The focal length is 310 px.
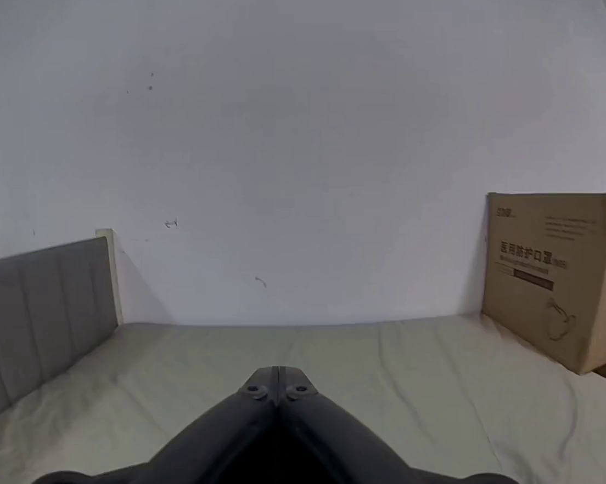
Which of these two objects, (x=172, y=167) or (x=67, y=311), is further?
(x=172, y=167)

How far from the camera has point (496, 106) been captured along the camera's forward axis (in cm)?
108.0

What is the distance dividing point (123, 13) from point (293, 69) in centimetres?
81.7

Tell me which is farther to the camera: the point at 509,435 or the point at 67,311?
the point at 67,311

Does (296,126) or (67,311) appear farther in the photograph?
(296,126)

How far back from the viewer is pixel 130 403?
0.586 m

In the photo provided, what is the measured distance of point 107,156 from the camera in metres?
1.033

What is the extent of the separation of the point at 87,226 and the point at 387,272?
1207mm

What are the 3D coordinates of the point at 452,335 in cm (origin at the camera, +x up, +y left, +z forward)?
(-32.2, -52.1, 97.7)

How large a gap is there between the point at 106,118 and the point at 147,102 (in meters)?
0.193

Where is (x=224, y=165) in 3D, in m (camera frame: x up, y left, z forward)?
(0.274, 0.278, 1.067)

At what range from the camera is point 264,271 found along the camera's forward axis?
1122mm

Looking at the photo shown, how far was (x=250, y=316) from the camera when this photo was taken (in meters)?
1.137

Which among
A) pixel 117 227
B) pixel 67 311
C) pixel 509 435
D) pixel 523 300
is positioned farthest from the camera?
pixel 117 227

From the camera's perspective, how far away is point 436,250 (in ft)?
3.766

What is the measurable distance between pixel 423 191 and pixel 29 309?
1325 mm

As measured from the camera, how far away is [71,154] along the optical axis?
1.019m

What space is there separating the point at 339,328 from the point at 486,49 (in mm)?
1328

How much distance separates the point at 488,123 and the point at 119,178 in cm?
150.1

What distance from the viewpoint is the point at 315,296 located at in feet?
3.744

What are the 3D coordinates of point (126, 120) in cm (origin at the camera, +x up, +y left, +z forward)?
(47.4, 68.0, 102.1)

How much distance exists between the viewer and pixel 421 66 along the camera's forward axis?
1.047 meters

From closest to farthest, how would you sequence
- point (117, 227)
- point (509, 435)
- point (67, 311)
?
1. point (509, 435)
2. point (67, 311)
3. point (117, 227)
